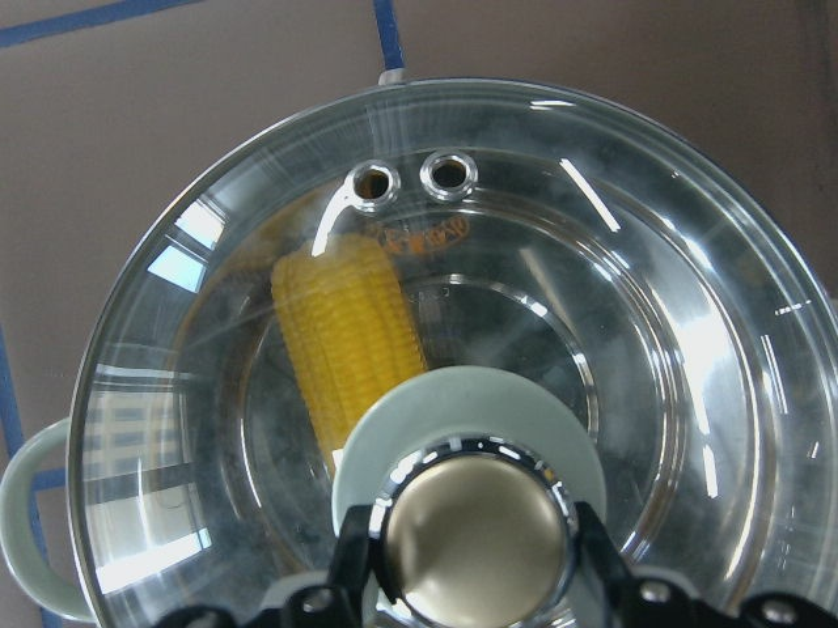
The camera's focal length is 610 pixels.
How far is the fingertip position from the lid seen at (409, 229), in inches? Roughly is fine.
~4 in
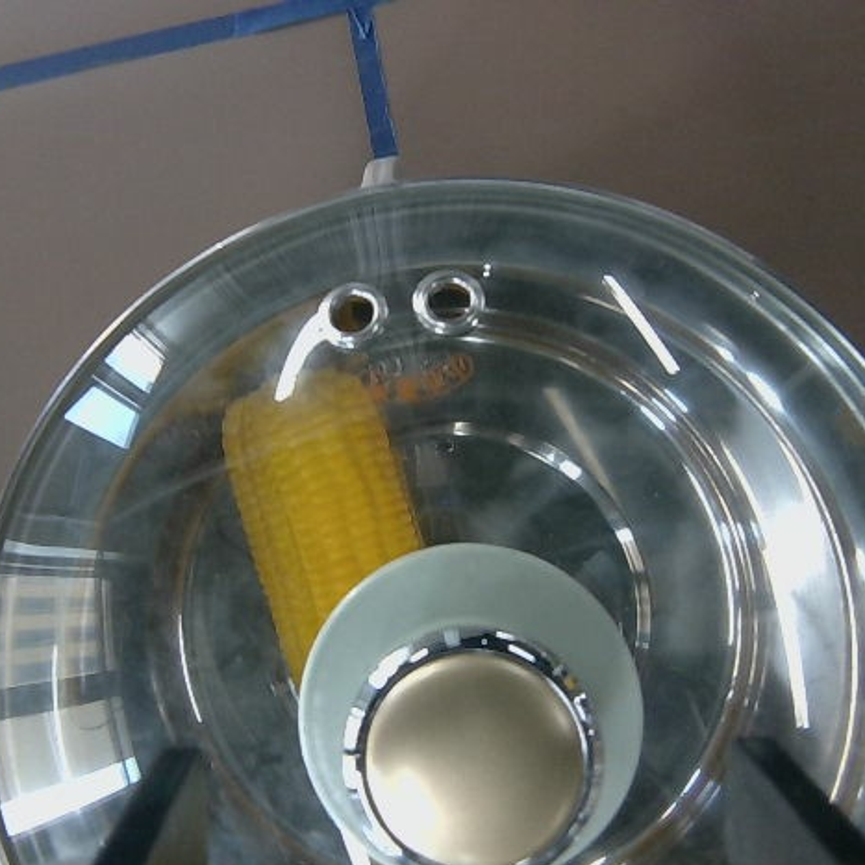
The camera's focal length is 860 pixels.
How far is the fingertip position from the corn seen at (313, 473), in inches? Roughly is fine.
~4 in
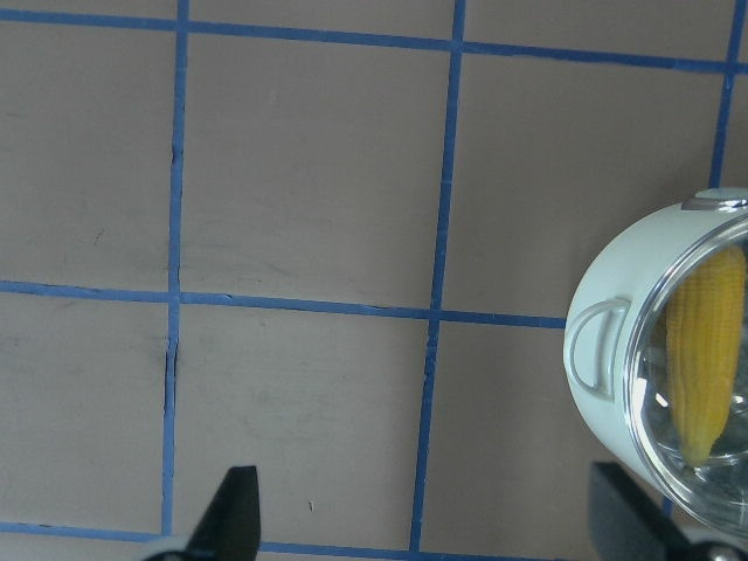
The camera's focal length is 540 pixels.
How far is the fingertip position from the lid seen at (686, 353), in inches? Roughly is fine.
~14 in
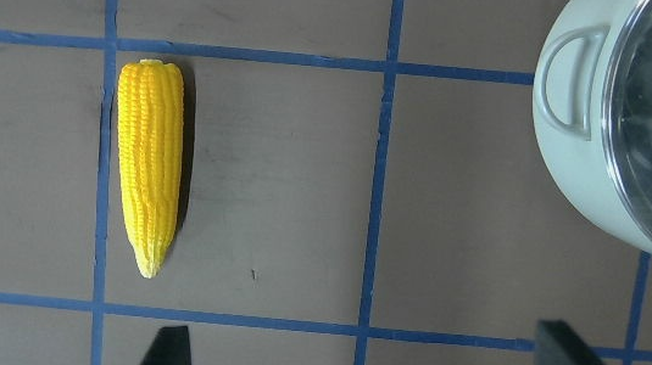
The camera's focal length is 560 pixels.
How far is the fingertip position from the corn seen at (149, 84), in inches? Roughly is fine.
~13 in
